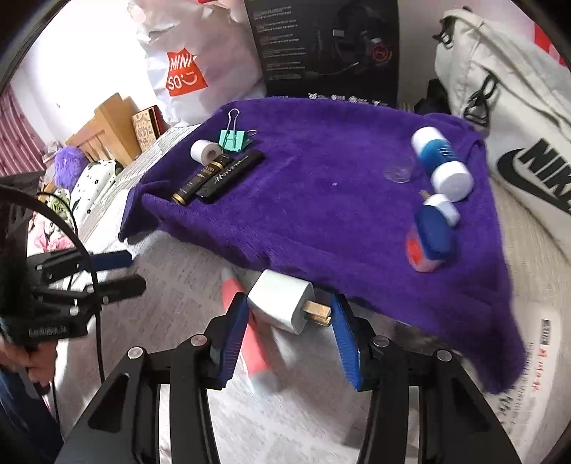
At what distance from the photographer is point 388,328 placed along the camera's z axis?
0.386 feet

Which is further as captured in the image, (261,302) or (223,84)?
(223,84)

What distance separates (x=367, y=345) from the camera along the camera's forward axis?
0.073 metres

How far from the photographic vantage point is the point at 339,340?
0.313 ft

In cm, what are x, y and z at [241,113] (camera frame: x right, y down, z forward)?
(-7.1, -18.9, 27.0)

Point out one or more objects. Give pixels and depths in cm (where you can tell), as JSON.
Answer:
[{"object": "smaller blue bottle", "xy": [433, 228], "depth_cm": 10.6}, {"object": "purple towel", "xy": [321, 214], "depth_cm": 16.8}, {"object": "white plug charger", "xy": [281, 301], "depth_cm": 11.2}, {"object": "small clear cap", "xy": [400, 171]}, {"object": "blue-and-white bottle", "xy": [440, 162], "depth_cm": 14.2}, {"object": "pink tube", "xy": [246, 343]}]

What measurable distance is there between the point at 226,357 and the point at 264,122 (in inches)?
11.18

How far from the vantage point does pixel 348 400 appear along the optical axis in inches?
3.90

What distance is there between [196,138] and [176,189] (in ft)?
0.251

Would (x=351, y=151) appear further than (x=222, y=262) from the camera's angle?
Yes

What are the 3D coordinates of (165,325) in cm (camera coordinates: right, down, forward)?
(-9.7, 6.3, 14.2)

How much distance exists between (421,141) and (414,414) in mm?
219

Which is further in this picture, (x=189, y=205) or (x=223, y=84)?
(x=223, y=84)

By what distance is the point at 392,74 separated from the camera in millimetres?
202

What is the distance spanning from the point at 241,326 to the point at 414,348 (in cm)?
10.2

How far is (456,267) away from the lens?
0.407ft

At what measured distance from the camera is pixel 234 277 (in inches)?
5.75

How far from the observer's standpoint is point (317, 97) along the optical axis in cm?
28.3
